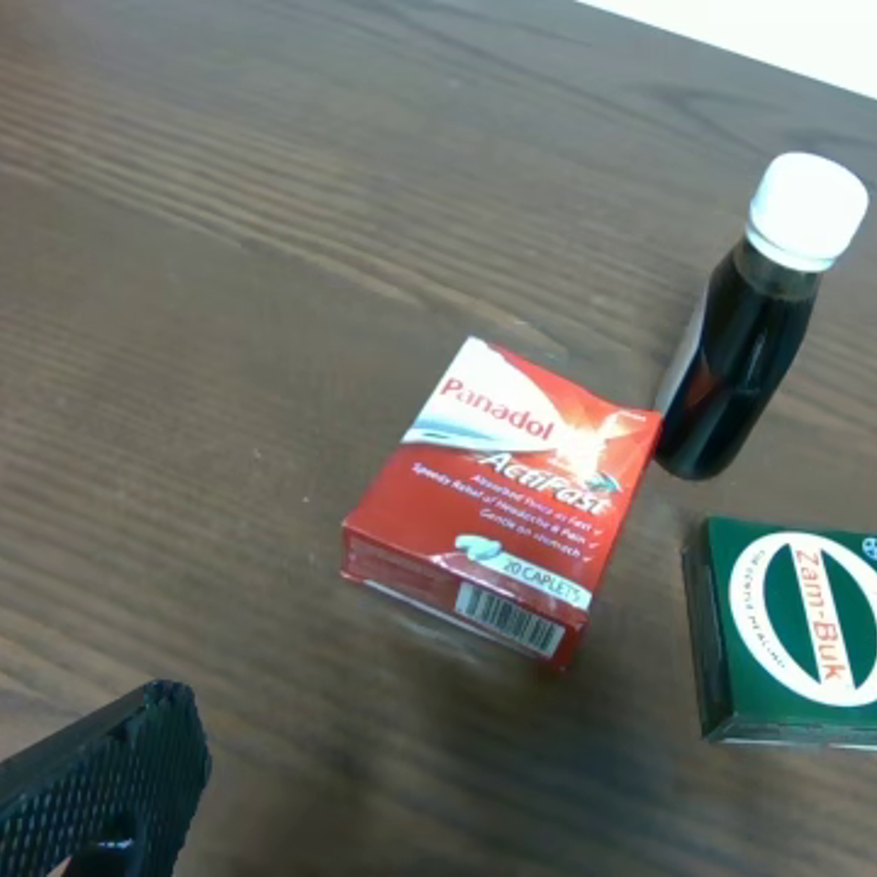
Which way should the green Zam-Buk box at (810, 668) be pushed to move it toward the middle of the photo, left or right?
left
Answer true or false: in the wrist camera view, the gripper is to the left of the dark bottle at (744, 330).
true
